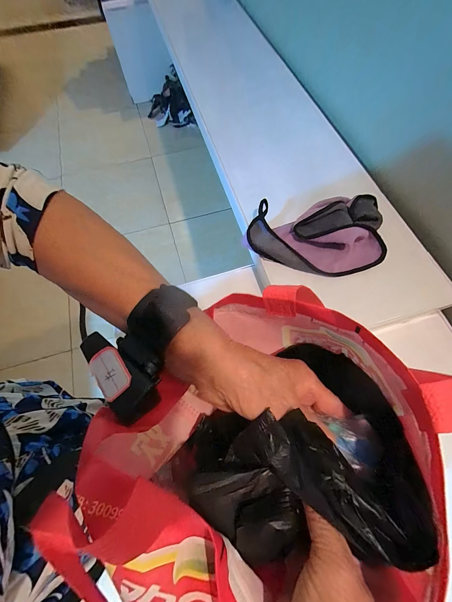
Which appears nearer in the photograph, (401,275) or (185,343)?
(185,343)

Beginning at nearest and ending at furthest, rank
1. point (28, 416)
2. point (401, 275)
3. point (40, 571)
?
point (40, 571) → point (28, 416) → point (401, 275)

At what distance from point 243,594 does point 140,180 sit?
185.7 centimetres

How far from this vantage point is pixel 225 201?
4.668ft

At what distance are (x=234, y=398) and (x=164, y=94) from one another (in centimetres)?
196.9

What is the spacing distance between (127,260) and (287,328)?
5.99 inches

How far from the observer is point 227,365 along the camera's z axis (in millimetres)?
168

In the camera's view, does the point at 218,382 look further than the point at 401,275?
No

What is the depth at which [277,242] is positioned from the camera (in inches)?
17.60

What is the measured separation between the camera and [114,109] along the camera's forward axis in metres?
1.644

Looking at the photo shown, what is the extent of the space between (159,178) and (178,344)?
166.8 centimetres

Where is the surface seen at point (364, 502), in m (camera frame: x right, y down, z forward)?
(0.076, 0.111, 0.135)

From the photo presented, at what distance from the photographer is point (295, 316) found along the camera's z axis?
20.0 cm

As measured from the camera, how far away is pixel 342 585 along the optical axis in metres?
0.131

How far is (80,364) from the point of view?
1108mm

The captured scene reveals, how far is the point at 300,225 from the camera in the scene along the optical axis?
1.470 feet

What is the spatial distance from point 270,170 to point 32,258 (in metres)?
1.266

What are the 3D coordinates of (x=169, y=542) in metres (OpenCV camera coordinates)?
(-0.034, 0.145, 0.147)

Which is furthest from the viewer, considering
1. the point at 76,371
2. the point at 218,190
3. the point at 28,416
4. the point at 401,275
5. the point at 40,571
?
the point at 218,190

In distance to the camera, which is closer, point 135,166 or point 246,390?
point 246,390

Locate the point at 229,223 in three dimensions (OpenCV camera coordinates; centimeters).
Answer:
(1.7, -44.6, 140.6)

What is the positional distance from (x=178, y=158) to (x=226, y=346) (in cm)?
169.9

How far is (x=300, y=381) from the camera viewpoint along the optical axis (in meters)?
0.184
